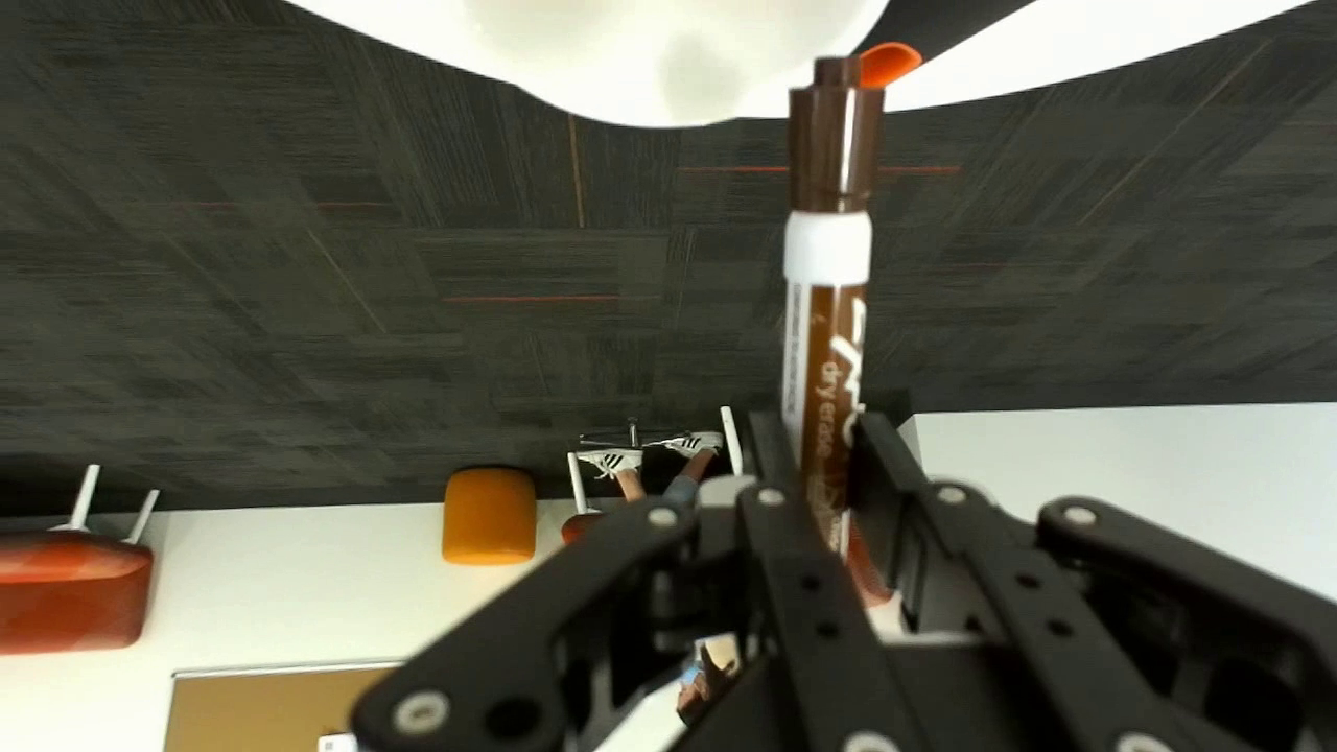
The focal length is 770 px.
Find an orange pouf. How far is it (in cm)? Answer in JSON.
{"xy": [488, 517], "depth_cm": 414.4}
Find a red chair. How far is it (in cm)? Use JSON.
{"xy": [70, 589], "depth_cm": 404.9}
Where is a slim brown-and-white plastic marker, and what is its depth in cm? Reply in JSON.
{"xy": [827, 282], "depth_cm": 15.7}
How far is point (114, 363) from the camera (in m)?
2.626
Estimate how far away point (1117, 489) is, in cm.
384.1
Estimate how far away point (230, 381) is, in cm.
283.2
